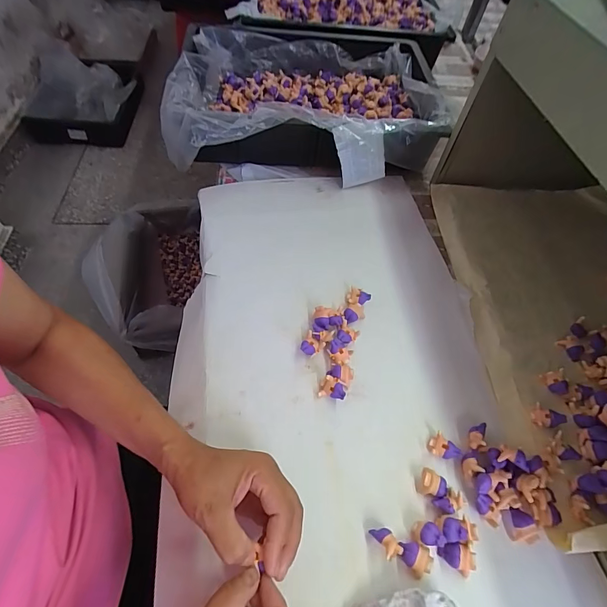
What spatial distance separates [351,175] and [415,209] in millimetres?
121

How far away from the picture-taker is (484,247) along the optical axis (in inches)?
21.49

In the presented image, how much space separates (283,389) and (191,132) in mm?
384

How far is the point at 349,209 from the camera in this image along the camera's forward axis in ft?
1.920

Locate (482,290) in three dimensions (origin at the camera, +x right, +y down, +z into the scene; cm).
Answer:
(24.8, -1.8, 49.8)

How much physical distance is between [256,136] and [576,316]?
0.521 meters

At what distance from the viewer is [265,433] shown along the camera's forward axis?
389 mm

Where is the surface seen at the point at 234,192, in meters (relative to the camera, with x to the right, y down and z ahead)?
(-0.111, -0.178, 0.575)

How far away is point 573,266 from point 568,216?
100mm

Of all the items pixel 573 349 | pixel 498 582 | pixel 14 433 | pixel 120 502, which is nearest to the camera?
pixel 14 433

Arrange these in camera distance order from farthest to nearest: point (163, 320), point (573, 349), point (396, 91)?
1. point (163, 320)
2. point (396, 91)
3. point (573, 349)

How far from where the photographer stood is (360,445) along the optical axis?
39.0cm

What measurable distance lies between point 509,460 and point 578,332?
0.218m

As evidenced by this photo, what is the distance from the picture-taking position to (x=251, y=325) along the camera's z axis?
45.9cm

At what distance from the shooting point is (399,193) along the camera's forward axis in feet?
2.011

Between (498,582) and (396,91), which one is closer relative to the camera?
(498,582)

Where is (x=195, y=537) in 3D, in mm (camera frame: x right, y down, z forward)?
(-99, 215, 330)

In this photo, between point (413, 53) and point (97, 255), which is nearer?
point (413, 53)

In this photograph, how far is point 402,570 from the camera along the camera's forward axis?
1.083 feet

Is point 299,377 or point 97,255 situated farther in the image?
point 97,255

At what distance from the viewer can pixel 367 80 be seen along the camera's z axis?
68.7cm

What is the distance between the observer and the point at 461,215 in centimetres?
56.9

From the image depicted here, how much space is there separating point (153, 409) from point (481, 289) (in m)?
0.437
